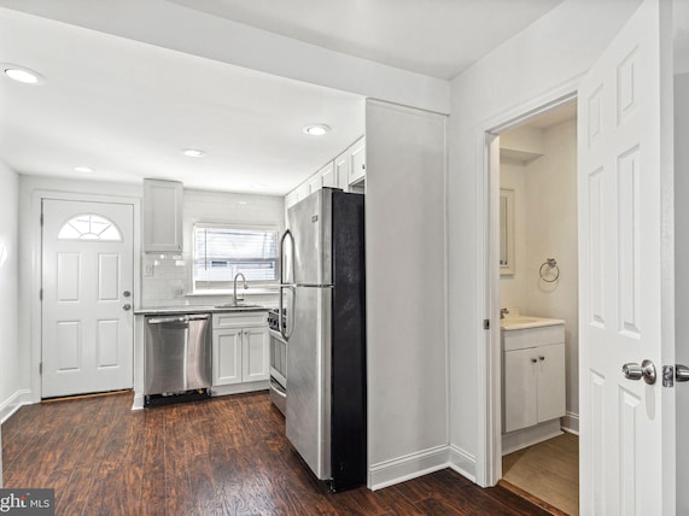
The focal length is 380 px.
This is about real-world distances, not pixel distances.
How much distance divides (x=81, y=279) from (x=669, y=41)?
5.11m

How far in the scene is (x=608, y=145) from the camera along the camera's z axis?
1.41 meters

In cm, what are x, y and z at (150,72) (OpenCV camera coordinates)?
(-105, -101, 211)

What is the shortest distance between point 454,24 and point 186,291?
4.10 m

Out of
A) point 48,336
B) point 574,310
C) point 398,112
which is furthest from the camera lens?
point 48,336

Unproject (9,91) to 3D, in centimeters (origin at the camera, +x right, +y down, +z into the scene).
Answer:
(-197, -98, 231)

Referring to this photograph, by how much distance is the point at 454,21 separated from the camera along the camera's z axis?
197 cm

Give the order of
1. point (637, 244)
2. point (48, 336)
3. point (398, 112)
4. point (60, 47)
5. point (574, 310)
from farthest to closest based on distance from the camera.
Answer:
point (48, 336) → point (574, 310) → point (398, 112) → point (60, 47) → point (637, 244)

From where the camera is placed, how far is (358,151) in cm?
298

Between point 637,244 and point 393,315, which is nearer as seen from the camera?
point 637,244

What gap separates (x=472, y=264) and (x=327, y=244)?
0.91 m

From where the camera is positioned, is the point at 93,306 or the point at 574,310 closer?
the point at 574,310

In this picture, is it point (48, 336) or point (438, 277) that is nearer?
point (438, 277)

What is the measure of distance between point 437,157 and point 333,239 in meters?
0.94

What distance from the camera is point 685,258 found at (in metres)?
1.44

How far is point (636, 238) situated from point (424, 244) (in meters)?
1.34

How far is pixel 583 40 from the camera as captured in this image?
1.74 metres

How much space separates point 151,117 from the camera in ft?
8.83

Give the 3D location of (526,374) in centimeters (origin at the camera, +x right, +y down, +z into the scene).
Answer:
(133, 85, 273)

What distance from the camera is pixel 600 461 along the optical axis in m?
1.47

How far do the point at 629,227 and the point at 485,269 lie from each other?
1.01 meters

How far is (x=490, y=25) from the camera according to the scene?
201 centimetres

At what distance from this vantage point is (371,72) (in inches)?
93.1
